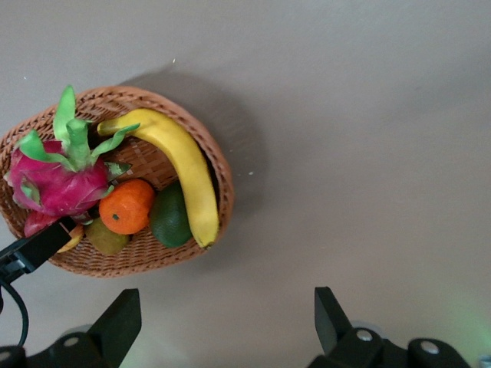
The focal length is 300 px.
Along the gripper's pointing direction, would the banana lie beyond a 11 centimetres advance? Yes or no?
yes
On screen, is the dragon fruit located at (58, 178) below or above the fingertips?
The dragon fruit located at (58, 178) appears above the fingertips in the image.
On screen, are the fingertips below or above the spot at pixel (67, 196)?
The fingertips appear below the spot at pixel (67, 196) in the camera image.
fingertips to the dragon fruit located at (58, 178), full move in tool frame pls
The gripper should go 20.0 centimetres left, 4.8 centimetres up and 17.6 centimetres forward.
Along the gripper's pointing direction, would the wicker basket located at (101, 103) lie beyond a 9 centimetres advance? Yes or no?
yes
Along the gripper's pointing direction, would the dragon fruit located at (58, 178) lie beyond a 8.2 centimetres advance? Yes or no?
yes
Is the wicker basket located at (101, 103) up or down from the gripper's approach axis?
The gripper should go up.
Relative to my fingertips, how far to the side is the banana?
Should be 8.9 centimetres left.
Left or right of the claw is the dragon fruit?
Left!
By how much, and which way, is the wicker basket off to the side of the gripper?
That's 14.9 centimetres left.
